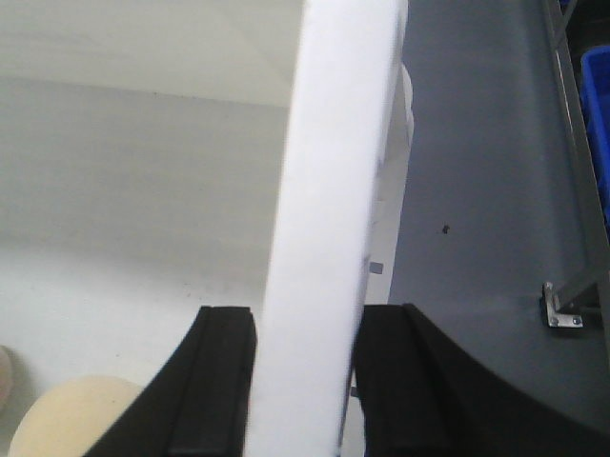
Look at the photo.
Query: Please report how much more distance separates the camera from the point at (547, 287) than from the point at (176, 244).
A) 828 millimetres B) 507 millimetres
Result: A)
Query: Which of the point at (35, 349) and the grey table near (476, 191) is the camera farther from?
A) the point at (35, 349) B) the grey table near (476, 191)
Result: B)
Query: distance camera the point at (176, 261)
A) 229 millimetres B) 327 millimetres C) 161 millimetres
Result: B)
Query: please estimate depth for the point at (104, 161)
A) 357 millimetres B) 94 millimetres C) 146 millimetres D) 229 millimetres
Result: A)
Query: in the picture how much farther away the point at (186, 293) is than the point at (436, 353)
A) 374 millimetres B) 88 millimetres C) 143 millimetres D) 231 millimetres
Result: D)
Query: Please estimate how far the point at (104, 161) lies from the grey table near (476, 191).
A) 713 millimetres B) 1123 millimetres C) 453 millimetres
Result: B)
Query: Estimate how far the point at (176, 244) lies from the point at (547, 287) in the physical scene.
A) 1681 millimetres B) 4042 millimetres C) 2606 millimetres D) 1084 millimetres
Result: D)
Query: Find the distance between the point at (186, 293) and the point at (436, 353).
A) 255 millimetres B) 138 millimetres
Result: A)
